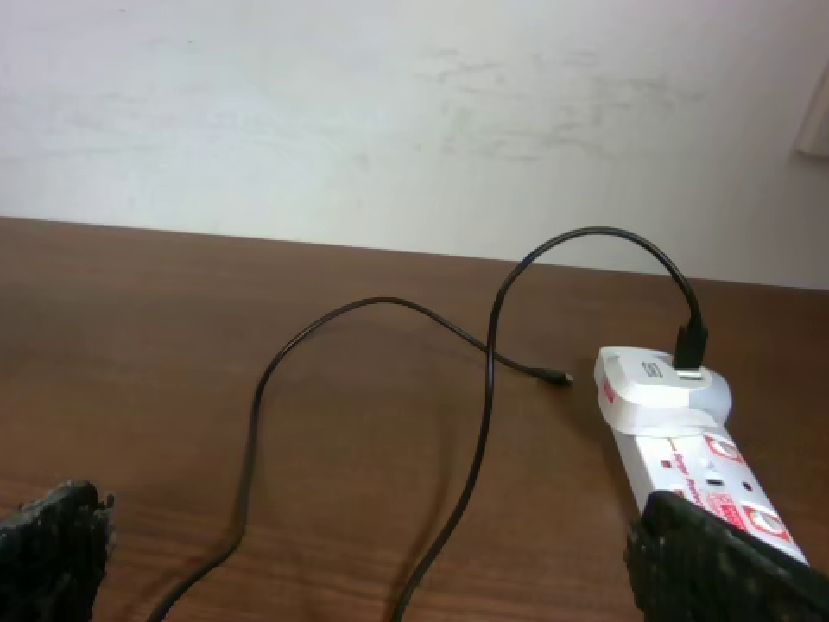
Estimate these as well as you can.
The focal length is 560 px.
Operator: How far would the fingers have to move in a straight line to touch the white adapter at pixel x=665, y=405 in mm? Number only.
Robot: 292
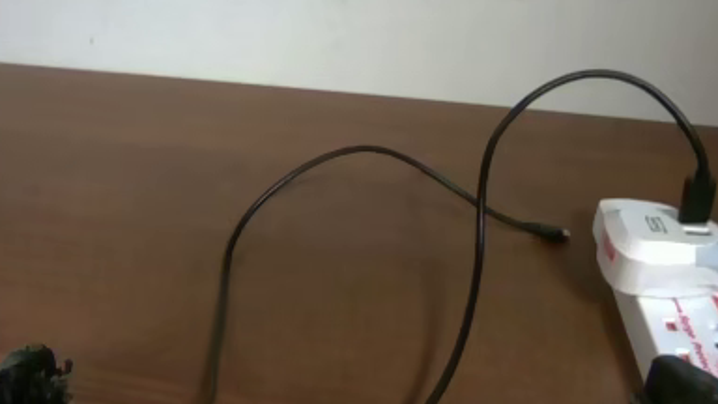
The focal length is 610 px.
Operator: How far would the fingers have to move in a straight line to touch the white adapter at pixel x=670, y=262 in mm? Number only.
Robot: 292
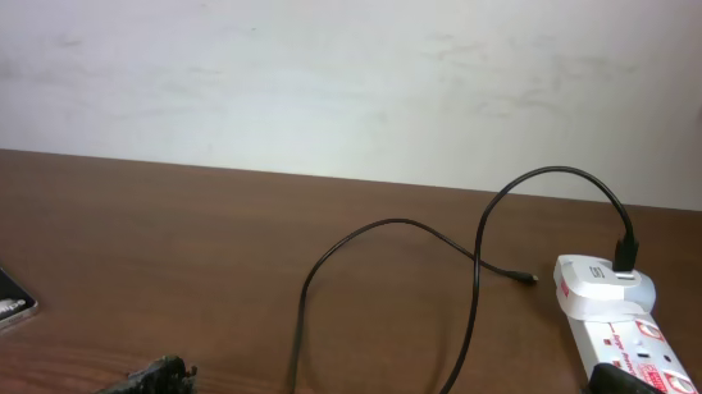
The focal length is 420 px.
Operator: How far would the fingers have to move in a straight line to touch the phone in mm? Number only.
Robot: 414
